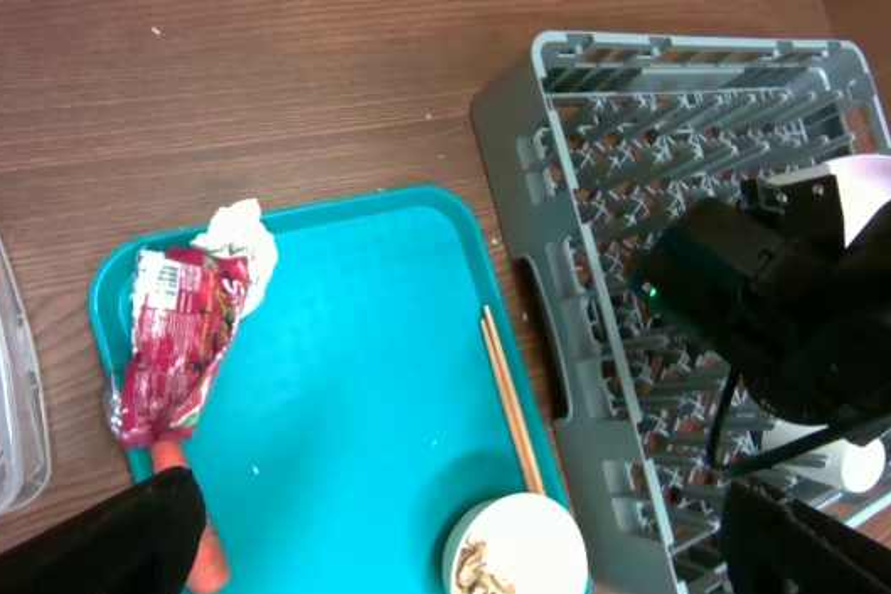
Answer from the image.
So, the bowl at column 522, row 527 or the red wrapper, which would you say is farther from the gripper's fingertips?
the bowl
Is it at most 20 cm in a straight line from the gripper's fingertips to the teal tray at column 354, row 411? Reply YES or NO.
NO
